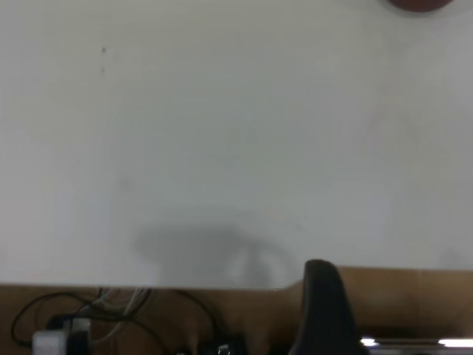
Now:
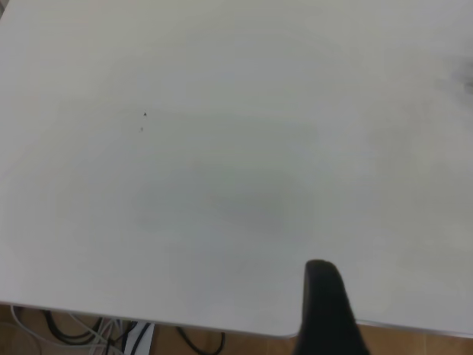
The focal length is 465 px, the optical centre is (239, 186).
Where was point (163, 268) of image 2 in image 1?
[150, 232]
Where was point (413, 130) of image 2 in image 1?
[413, 43]
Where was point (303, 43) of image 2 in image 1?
out of view
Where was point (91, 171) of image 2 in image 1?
[55, 130]
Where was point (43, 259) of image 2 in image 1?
[24, 234]
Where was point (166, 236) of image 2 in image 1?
[148, 198]
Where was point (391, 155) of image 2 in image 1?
[388, 78]
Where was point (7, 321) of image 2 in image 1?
hidden
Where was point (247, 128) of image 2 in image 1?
[222, 59]
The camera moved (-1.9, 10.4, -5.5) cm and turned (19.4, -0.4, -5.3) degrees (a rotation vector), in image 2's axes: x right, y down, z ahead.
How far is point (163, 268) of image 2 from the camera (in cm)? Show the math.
Match in image 1: (150, 232)
Lens distortion: small
Without the rotation = (150, 232) rotated by (-19.4, 0.4, 5.3) degrees = (133, 393)
Disparity in y = 393 - 268 = 125 px
Pixels from centre = 393 - 186 = 207 px
Depth = (focal length * move down - pixels from centre * move ahead) / disparity = (465 * 10.4 - 207 * (-5.5)) / 125 = (4836 - (-1138.5)) / 125 = 5974.5 / 125 = 47.8 cm
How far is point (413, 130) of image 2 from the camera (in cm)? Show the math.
Match in image 1: (413, 43)
Lens distortion: small
Without the rotation = (413, 43) rotated by (-19.4, 0.4, 5.3) degrees = (415, 220)
Disparity in y = 220 - 130 = 90 px
Pixels from centre = 220 - 186 = 34 px
Depth = (focal length * move down - pixels from centre * move ahead) / disparity = (465 * 10.4 - 34 * (-5.5)) / 90 = (4836 - (-187)) / 90 = 5023 / 90 = 55.8 cm
